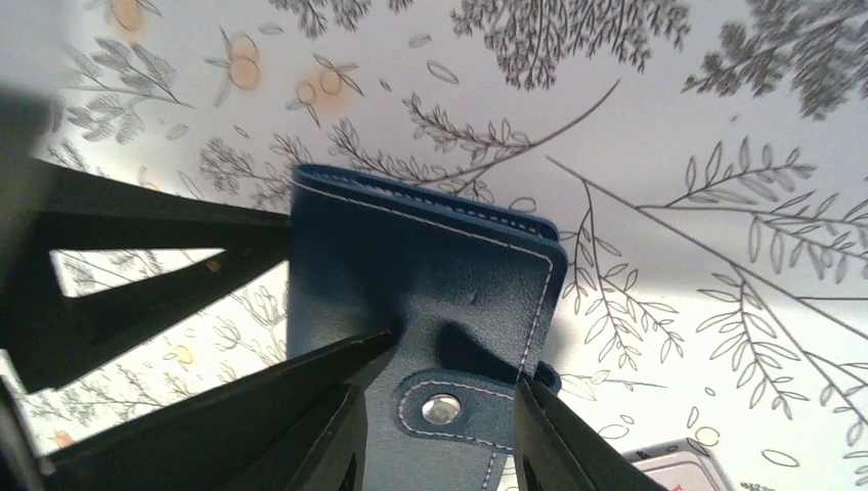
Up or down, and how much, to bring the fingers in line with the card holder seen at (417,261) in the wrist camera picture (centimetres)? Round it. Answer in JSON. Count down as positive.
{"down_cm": -2}
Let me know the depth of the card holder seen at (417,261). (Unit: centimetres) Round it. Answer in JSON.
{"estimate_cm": 11}
